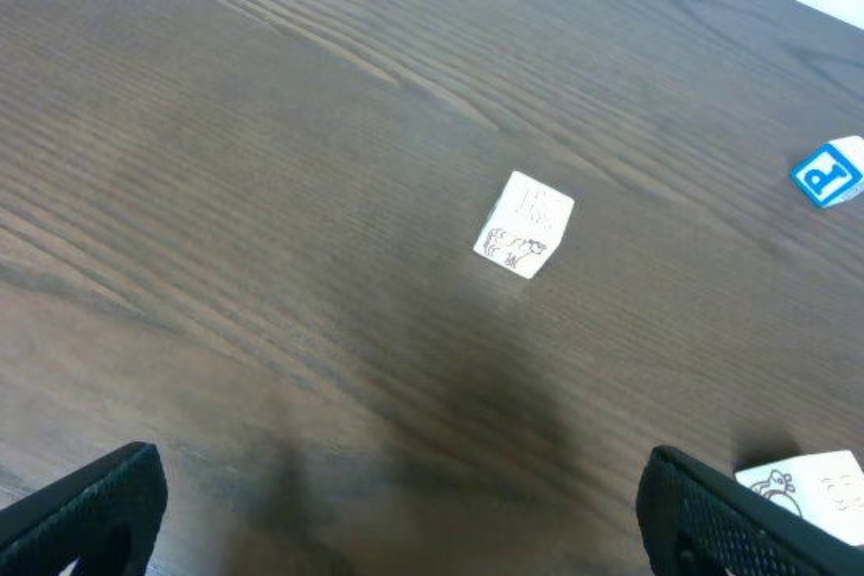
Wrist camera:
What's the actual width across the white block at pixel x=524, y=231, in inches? 1.2
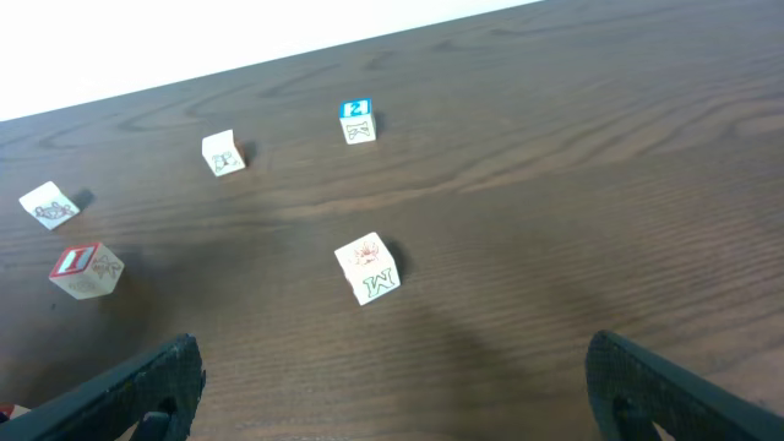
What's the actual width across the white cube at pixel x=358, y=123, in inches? 1.2
